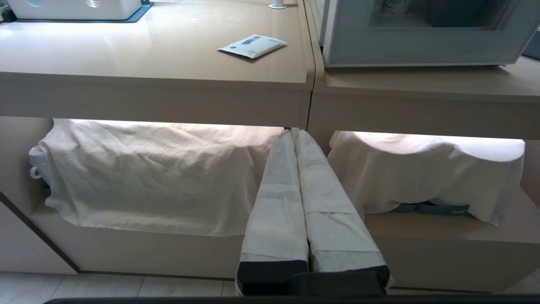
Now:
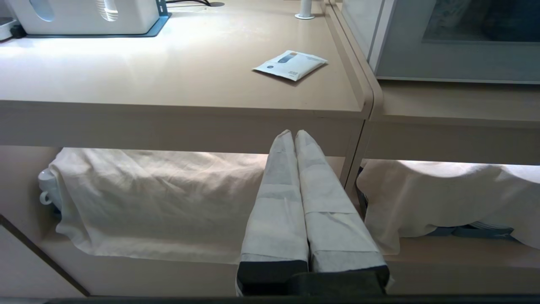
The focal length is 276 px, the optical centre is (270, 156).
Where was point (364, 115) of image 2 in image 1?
[309, 86]
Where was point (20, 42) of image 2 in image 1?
[11, 25]
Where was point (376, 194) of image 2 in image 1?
[344, 173]
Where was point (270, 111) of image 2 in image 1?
[226, 83]
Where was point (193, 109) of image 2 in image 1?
[159, 80]
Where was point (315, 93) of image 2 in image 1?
[269, 68]
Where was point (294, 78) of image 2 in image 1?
[252, 56]
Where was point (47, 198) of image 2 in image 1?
[37, 173]
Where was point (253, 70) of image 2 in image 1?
[218, 50]
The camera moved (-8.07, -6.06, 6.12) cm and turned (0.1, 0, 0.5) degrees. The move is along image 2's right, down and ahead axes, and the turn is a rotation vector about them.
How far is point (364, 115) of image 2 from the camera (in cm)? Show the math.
Match in image 1: (309, 86)
Lens distortion: small
With the camera's turn undone = (309, 86) rotated by (-0.1, 0, -0.5) degrees = (308, 86)
Disparity in x = 308 - 364 = -56 px
Pixels from centre = 308 - 270 = 38 px
Depth = (focal length × move right - pixels from centre × move ahead) / disparity = (276 × (-8.07) - 38 × 6.12) / (-56) = (-2227.32 - 232.56) / (-56) = -2459.88 / (-56) = 43.9 cm
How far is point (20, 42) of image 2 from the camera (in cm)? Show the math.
Match in image 1: (11, 25)
Lens distortion: small
With the camera's turn undone = (11, 25) rotated by (-0.1, 0, -0.5) degrees = (10, 28)
Disparity in y = 28 - 42 = -14 px
Pixels from centre = 28 - 156 = -128 px
Depth = (focal length × move down - pixels from centre × move ahead) / disparity = (276 × (-6.06) - (-128) × 6.12) / (-14) = (-1672.56 - (-783.36)) / (-14) = -889.2 / (-14) = 63.5 cm
